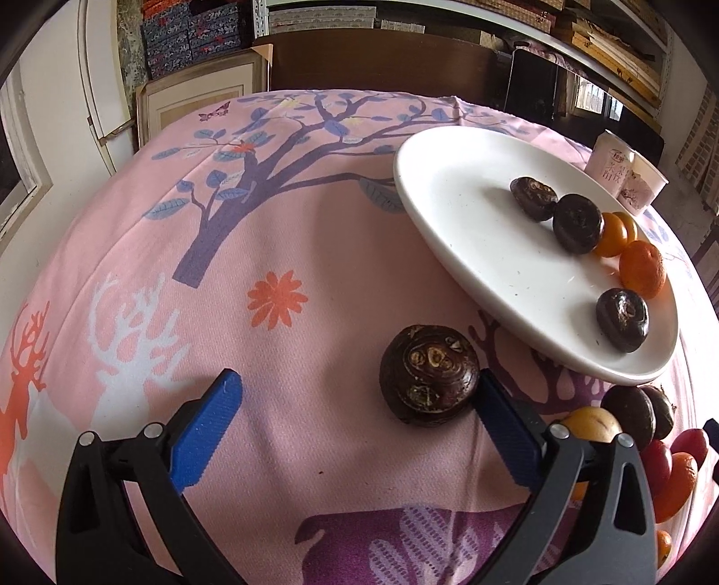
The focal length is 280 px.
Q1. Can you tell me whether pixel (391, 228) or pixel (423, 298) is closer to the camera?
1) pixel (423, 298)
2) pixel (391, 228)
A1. 1

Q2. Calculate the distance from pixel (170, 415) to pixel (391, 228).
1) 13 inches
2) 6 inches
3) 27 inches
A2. 2

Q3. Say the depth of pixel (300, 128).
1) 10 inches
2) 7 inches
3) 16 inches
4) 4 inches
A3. 1

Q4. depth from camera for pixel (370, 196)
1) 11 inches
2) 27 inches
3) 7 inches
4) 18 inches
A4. 3

